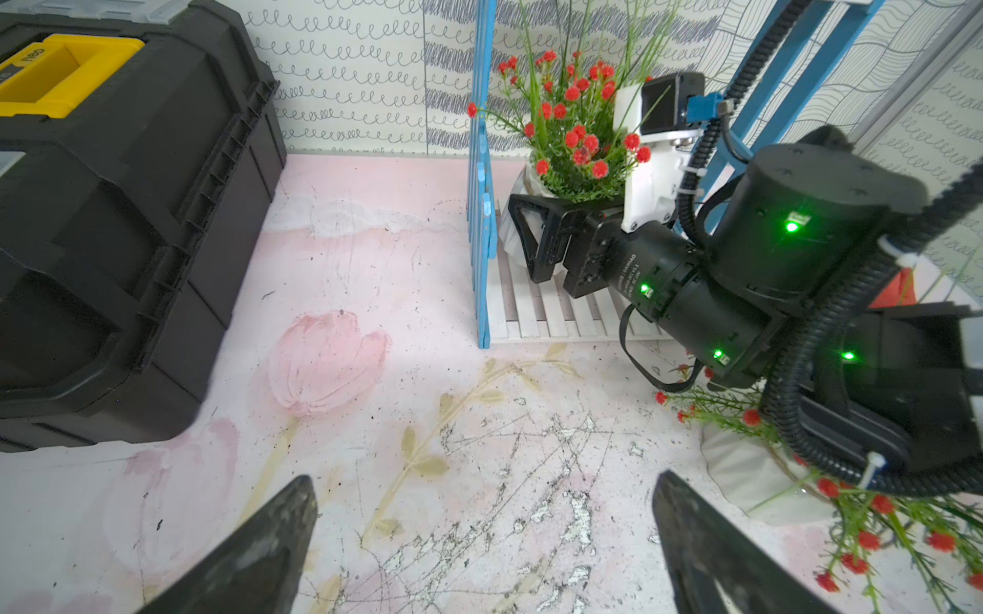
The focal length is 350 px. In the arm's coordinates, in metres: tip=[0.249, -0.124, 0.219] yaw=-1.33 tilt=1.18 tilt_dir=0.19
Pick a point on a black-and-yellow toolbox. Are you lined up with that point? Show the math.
Black-and-yellow toolbox: at (145, 154)
Where the gripper would land, going straight down: (455, 569)
Offset right in the picture ≈ -0.240 m
Offset up in the picture ≈ 0.212 m
Picture right, in the arm's axes = (cos(yaw), sin(yaw)) = (cos(-1.33), sin(-1.33)) = (0.238, -0.971)
Picture up, in the arm's axes = (-sin(yaw), cos(yaw)) = (0.971, 0.238)
Move = offset right * picture right + offset up * picture up = -0.240 * (0.238, -0.971) + 0.212 * (0.971, 0.238) = (0.149, 0.283) m
Target = tip + move = (0.249, -0.124) + (0.149, 0.283) = (0.398, 0.159) m
Length of the move = sqrt(0.149^2 + 0.283^2) = 0.320 m
Lined up (within 0.02 m)? 0.320 >= 0.02, so no
